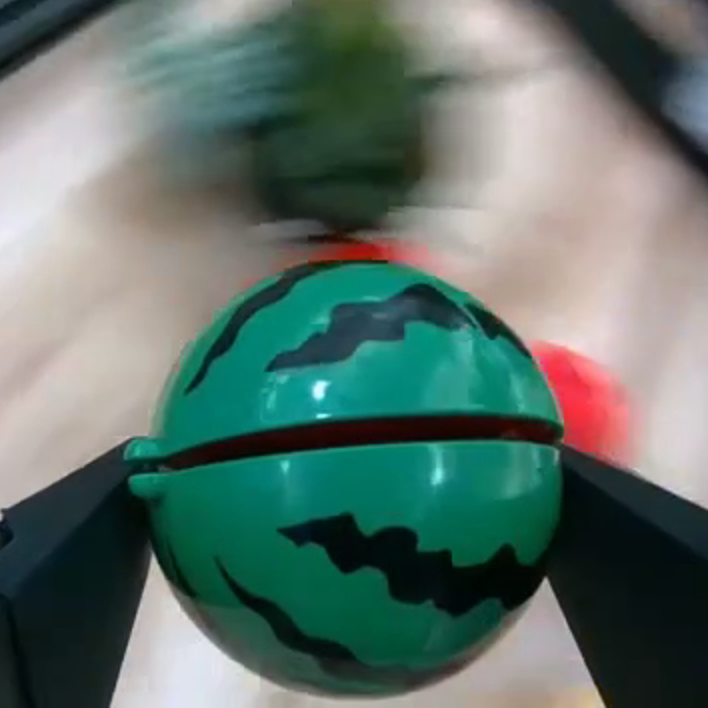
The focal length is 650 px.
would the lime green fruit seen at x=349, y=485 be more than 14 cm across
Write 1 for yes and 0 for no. 0
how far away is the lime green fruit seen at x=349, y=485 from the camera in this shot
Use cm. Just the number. 7.4
